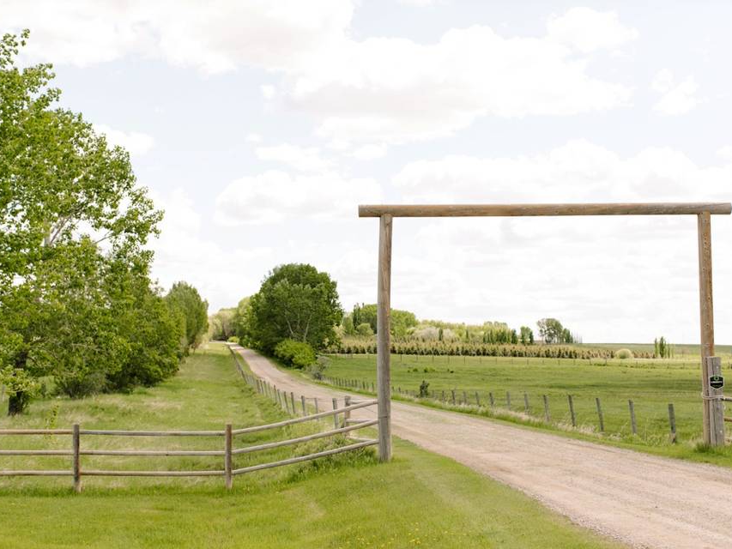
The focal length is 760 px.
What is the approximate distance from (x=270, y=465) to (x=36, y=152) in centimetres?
1385

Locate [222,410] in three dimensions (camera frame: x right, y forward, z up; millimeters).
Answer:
(-8236, 43494, -7817)

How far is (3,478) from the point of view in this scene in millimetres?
18550

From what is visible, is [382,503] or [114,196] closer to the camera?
[382,503]

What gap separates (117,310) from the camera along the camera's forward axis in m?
34.2

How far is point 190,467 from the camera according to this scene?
22.0 m

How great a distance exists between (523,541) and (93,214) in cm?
2755

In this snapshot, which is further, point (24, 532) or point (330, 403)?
point (330, 403)

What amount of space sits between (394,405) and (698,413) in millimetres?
18271

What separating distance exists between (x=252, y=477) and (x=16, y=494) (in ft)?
17.4

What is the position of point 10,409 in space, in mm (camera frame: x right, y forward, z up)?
(-17385, 36947, -6614)

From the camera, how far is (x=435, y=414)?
33.2 meters

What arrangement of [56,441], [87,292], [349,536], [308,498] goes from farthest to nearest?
1. [87,292]
2. [56,441]
3. [308,498]
4. [349,536]

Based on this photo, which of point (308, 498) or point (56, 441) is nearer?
point (308, 498)

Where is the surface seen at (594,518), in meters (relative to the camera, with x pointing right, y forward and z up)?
(3.58, 11.91, -3.82)

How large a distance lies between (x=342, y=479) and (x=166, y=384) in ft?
172

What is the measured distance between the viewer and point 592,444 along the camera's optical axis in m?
22.1

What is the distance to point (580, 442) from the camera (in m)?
22.7

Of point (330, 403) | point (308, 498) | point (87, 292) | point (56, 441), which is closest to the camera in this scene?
point (308, 498)

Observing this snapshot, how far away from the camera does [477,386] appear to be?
224ft

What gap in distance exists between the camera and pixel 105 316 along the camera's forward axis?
3247 cm

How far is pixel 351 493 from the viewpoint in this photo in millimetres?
15193

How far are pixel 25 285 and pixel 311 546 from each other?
592 inches
